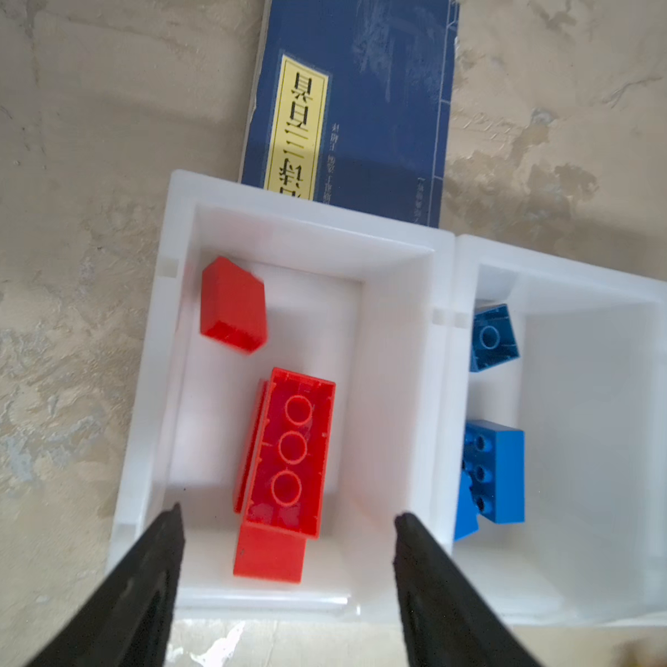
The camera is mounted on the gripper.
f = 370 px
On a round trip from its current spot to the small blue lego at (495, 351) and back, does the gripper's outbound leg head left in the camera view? No.
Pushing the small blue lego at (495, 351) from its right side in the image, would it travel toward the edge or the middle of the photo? The middle.
